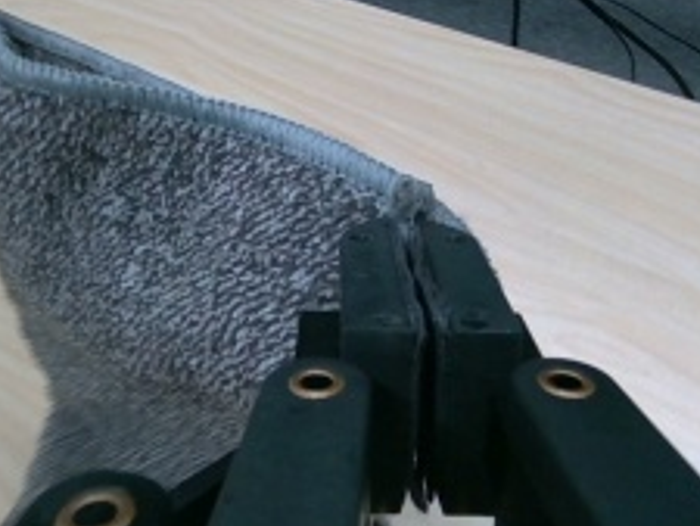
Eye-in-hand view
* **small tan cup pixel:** no small tan cup visible
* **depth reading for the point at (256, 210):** 4.5 inches
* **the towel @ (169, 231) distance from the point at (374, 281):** 2.3 inches
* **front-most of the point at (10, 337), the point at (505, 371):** the point at (505, 371)
